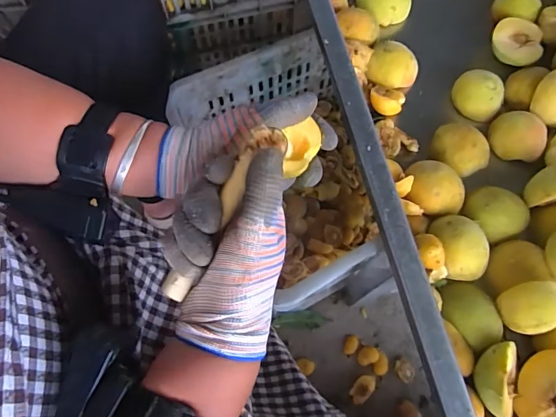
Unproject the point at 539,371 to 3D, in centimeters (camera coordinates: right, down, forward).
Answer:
(20.8, 13.0, 33.3)

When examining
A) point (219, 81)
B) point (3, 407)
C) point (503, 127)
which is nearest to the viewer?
point (3, 407)

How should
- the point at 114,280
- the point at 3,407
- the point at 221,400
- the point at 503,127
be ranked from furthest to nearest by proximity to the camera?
the point at 503,127, the point at 114,280, the point at 221,400, the point at 3,407

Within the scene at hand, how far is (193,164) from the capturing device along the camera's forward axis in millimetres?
340

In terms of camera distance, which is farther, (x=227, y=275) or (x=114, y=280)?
(x=114, y=280)

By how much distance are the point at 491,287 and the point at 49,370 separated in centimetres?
35.5

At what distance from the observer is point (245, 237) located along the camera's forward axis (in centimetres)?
26.4

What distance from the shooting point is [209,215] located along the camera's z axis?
0.279 m

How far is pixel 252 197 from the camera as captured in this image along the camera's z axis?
27.0 centimetres

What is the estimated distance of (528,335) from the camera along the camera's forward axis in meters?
0.352

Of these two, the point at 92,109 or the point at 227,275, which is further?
the point at 92,109

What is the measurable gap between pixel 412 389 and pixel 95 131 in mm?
655

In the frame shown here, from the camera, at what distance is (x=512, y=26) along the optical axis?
18.14 inches

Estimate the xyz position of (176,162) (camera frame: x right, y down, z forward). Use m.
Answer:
(-0.081, -0.037, 0.337)

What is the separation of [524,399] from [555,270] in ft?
0.351

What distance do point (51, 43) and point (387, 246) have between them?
1.404 ft

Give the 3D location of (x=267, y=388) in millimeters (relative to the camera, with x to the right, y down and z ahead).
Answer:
(-12, 197, 466)

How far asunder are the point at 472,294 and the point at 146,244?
294mm

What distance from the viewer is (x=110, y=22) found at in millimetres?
489

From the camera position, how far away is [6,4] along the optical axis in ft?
1.787

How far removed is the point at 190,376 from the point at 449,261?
0.752 ft

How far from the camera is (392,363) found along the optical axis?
2.406 ft

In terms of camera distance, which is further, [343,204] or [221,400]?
[343,204]
